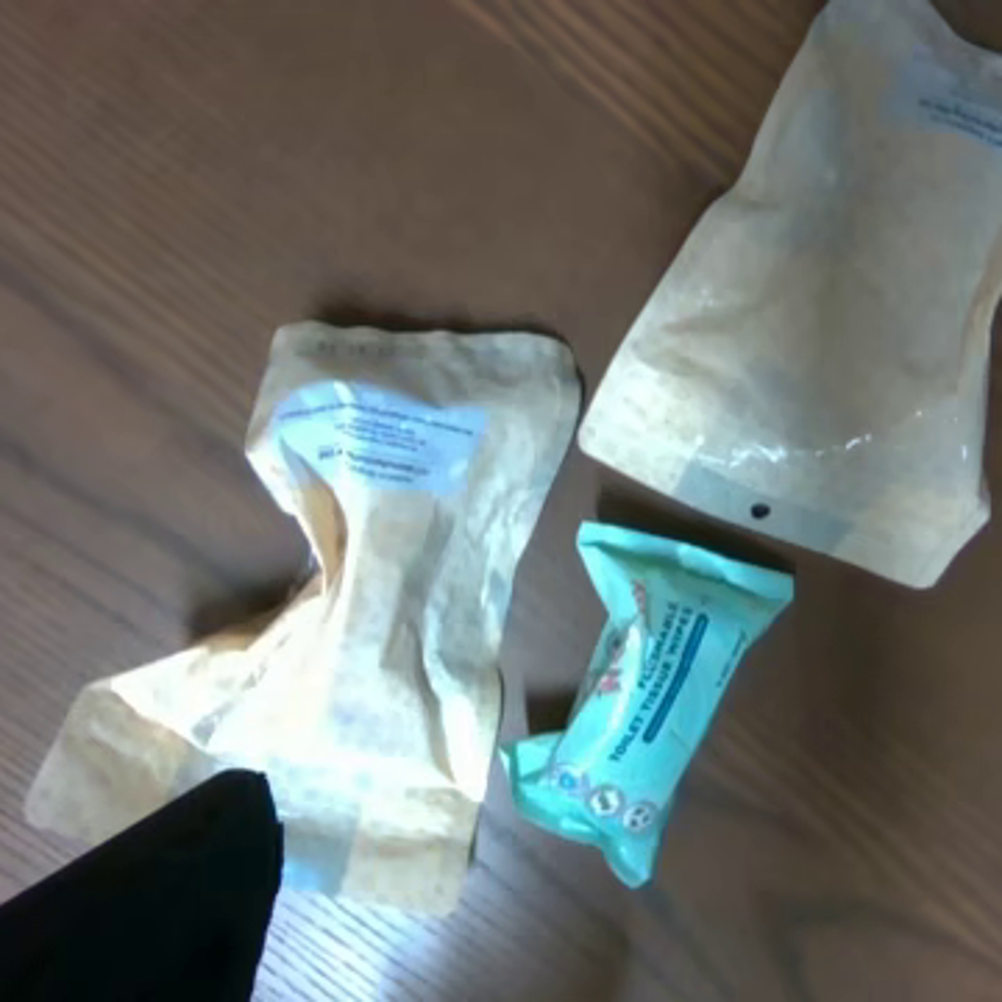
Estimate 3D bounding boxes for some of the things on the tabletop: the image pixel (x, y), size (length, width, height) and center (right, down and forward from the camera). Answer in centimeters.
- teal plastic wrapper: [683, 616]; [12.5, 8.1, 4.9]; [4.8, 7.1, 33.7] cm

